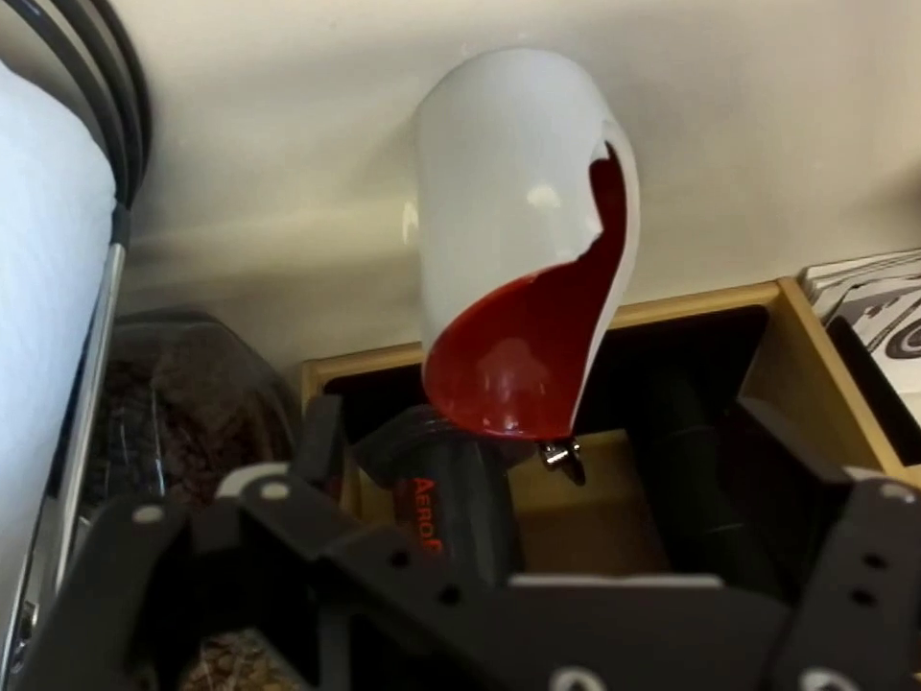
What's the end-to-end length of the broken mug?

13.2 cm.

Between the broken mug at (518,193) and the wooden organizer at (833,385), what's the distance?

21.7 cm.

